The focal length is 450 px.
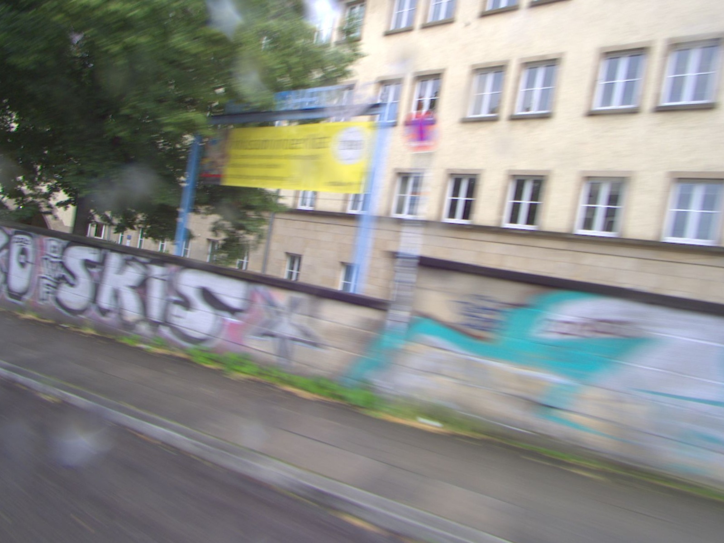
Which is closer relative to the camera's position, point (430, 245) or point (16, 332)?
point (16, 332)

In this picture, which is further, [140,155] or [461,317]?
[140,155]

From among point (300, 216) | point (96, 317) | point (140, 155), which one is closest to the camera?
point (96, 317)

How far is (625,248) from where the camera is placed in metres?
13.6

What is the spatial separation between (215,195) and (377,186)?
14.4ft

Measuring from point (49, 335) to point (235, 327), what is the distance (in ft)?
11.0

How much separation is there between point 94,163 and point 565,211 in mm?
13253

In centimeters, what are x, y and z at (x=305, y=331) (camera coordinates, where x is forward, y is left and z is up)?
(552, 71, -71)

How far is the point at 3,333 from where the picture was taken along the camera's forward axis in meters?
6.62

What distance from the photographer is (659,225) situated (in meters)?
13.2

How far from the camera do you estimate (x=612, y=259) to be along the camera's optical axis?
1377 centimetres

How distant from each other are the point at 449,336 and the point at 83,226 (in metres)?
8.72

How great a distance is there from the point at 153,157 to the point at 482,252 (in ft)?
36.6

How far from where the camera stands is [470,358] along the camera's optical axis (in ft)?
15.4

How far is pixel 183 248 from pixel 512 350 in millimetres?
6492

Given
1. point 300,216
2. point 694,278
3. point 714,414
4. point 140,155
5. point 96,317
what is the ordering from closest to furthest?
point 714,414, point 96,317, point 140,155, point 694,278, point 300,216

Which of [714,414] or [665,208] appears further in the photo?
[665,208]

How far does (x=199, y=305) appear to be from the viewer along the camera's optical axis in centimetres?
625

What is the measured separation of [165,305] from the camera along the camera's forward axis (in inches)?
255

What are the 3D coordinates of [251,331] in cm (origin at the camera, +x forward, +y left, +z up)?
(583, 146, -77)

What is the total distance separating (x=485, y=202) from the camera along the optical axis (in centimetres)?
1627

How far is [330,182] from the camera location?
6.69m

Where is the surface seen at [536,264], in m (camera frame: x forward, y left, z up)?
(14.99, -5.78, 0.22)
